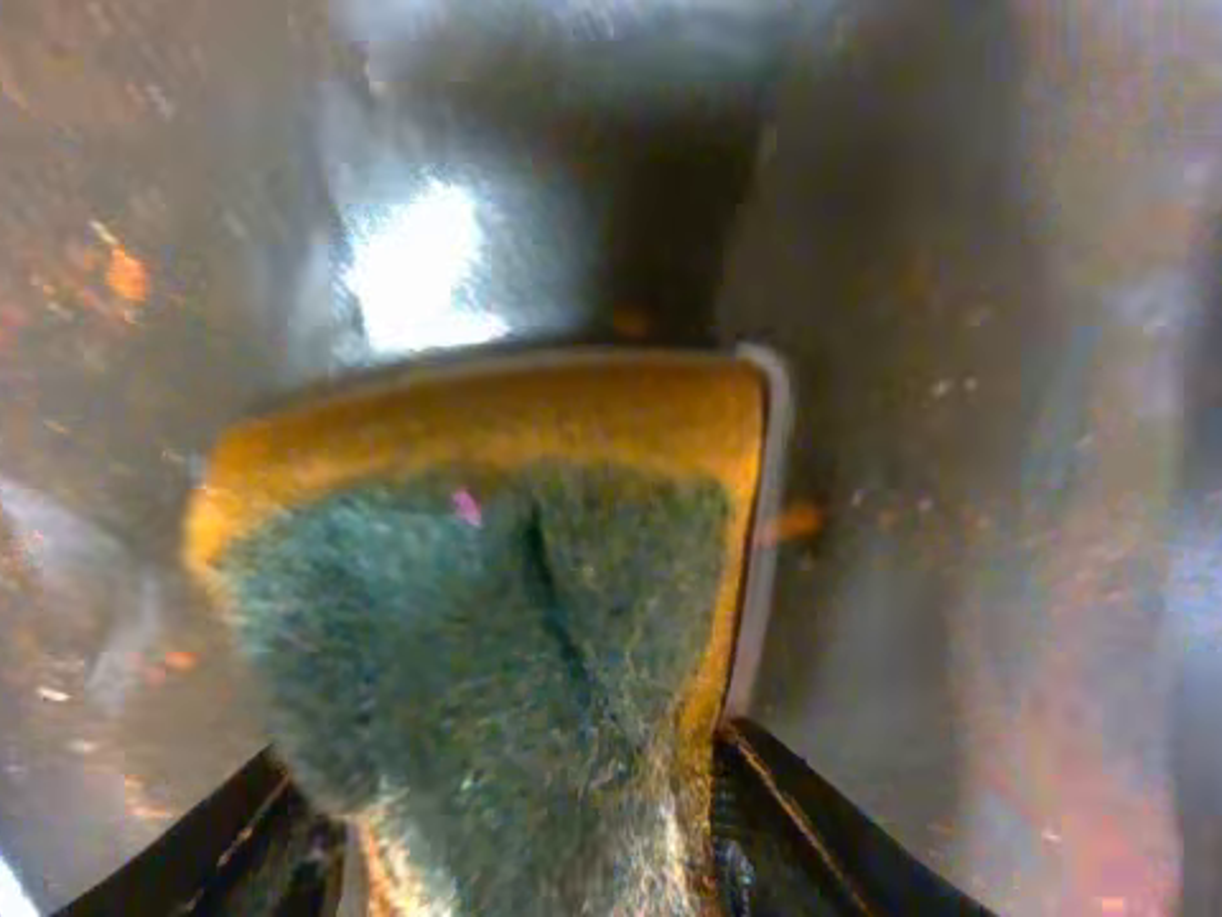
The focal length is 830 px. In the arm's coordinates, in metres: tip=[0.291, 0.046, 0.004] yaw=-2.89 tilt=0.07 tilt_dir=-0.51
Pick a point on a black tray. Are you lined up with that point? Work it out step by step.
Black tray: pixel (991, 383)
Spot straight below the gripper: (522, 758)
Offset right in the image ≈ 0.048 m
Offset up in the image ≈ 0.042 m
Image right, in the arm's axes = (cos(yaw), sin(yaw)) = (cos(-2.89), sin(-2.89)) = (-0.969, -0.249)
Image up, in the arm's axes = (-sin(yaw), cos(yaw)) = (0.249, -0.969)
Move = offset right * image right + offset up * image up = 0.048 * (-0.969, -0.249) + 0.042 * (0.249, -0.969) = (-0.036, -0.053) m
New position = tip + move = (0.291, 0.046) + (-0.036, -0.053) = (0.255, -0.007) m
Distance to move = sqrt((-0.036)^2 + (-0.053)^2) = 0.064 m
Lined up (within 0.02 m)? 0.064 >= 0.02, so no
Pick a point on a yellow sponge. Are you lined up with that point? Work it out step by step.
Yellow sponge: pixel (510, 587)
Spot straight below the gripper: (522, 758)
Offset right in the image ≈ -0.001 m
Offset up in the image ≈ 0.030 m
Image right, in the arm's axes = (cos(yaw), sin(yaw)) = (cos(-2.89), sin(-2.89)) = (-0.969, -0.249)
Image up, in the arm's axes = (-sin(yaw), cos(yaw)) = (0.249, -0.969)
Move = offset right * image right + offset up * image up = -0.001 * (-0.969, -0.249) + 0.030 * (0.249, -0.969) = (0.008, -0.029) m
New position = tip + move = (0.291, 0.046) + (0.008, -0.029) = (0.299, 0.017) m
Distance to move = sqrt(0.008^2 + (-0.029)^2) = 0.030 m
Lined up (within 0.02 m)? 0.030 >= 0.02, so no
